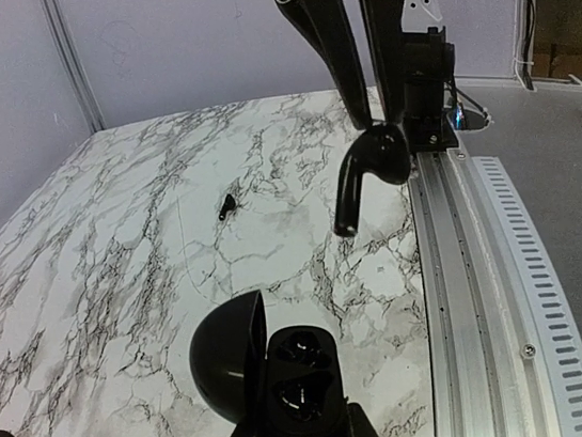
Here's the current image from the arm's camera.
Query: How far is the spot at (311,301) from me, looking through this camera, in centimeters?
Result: 29.4 cm.
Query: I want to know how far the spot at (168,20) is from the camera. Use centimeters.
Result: 67.0 cm.
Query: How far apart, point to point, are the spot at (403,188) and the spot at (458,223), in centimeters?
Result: 7.9 cm.
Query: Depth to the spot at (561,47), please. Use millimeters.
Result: 1798 mm.
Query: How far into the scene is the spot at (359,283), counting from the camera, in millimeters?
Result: 297 mm.
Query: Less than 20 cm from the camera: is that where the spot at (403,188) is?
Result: No.
